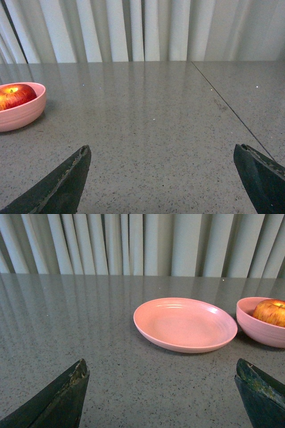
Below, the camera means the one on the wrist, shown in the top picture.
fingertips to the bowl at (20, 115) along approach axis: 17.6 centimetres.
the bowl at (20, 115) left/right from fingers: Left: 21.6 centimetres.
